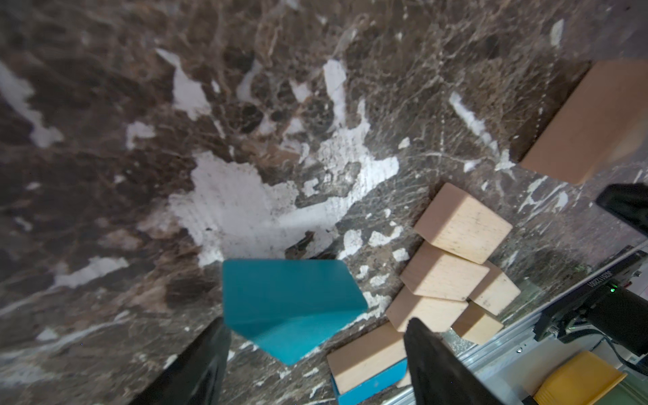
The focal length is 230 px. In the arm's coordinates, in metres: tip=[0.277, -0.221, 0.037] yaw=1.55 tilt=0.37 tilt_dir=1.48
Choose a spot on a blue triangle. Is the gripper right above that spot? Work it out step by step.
Blue triangle: pixel (291, 298)
Spot straight below the gripper: (317, 330)
Gap right in the picture: about -0.009 m
Gap up in the picture: about 0.020 m
Picture right, in the arm's axes = (cos(yaw), sin(yaw)) = (cos(1.55), sin(1.55)) = (0.021, 1.000)
Picture up, in the arm's axes = (-sin(yaw), cos(yaw)) = (-1.000, 0.021)
Move = gap right * picture right + gap up * picture up = -0.009 * (0.021, 1.000) + 0.020 * (-1.000, 0.021) = (-0.020, -0.009) m
New position = tip + move = (0.277, -0.221) + (-0.020, -0.009) = (0.257, -0.230) m
Distance to move = sqrt((-0.020)^2 + (-0.009)^2) = 0.022 m
Lined up (within 0.02 m)? 0.022 >= 0.02, so no
